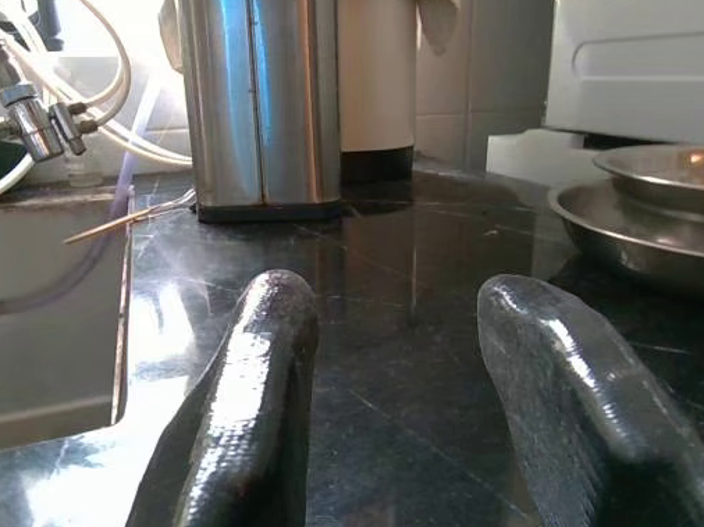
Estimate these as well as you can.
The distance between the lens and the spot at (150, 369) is 208 mm.
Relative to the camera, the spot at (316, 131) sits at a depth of 397 mm.
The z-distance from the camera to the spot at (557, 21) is 544 mm.
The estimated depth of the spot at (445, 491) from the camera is 147 mm.
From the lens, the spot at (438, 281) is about 289 mm away.
